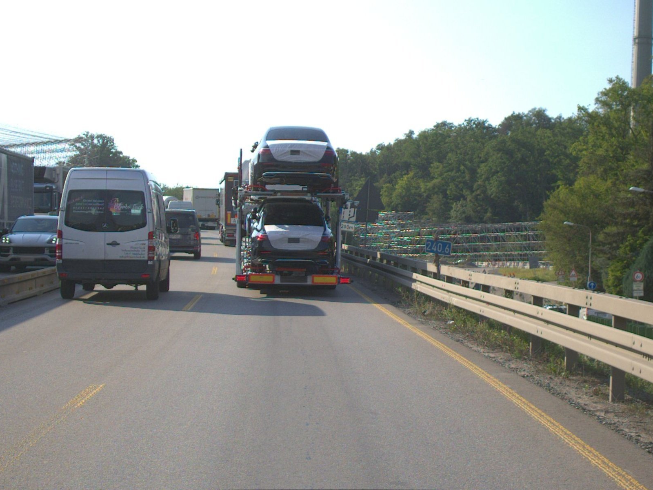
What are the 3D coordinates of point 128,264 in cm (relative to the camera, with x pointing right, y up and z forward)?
(-377, -37, 2661)

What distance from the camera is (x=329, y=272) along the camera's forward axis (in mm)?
31348

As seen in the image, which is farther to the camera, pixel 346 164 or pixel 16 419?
pixel 346 164

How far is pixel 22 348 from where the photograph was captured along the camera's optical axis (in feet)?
55.1

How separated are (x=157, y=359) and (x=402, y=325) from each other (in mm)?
6819

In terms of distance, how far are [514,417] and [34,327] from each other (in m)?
10.6

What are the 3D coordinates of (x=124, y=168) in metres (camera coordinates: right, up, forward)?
(-3.87, 1.45, 26.79)

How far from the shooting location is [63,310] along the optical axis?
24.2 meters

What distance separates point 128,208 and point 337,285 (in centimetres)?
565

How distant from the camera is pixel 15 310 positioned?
23971 mm

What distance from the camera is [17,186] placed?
48513 millimetres

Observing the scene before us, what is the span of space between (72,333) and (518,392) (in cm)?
815

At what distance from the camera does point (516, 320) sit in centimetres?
1673

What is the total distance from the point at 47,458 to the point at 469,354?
8381mm

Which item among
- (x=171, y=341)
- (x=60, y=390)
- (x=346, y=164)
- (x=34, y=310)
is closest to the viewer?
(x=60, y=390)

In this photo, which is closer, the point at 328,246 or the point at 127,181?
the point at 127,181

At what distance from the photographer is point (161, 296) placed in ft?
90.2

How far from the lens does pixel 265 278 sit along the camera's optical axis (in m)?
30.1

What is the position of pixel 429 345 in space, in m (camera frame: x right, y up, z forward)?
(1.32, -1.28, 17.96)

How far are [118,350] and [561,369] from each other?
212 inches

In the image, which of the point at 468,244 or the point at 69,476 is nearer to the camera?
the point at 69,476

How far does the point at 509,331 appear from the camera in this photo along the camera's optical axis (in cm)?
1912

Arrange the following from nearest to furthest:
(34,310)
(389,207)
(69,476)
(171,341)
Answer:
(69,476)
(171,341)
(34,310)
(389,207)
